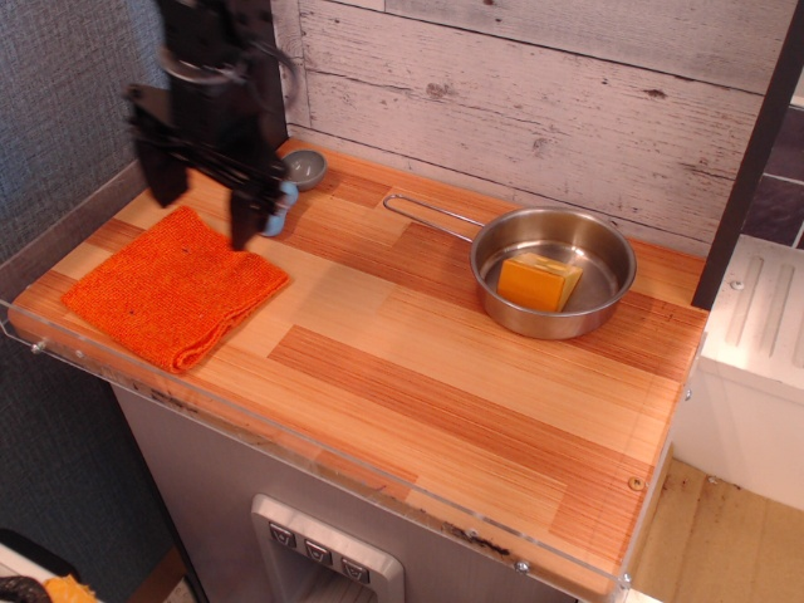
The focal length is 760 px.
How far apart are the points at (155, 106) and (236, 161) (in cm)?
5.9
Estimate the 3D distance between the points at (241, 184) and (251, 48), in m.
0.07
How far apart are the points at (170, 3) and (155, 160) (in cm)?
10.4
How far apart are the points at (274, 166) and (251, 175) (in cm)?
1.6
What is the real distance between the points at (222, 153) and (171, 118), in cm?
3.8
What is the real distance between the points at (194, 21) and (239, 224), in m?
0.11
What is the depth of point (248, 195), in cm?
40.2
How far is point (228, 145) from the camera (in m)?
0.40
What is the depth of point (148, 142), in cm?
41.8
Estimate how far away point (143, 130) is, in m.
0.42
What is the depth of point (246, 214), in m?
0.41
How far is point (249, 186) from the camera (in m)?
0.40
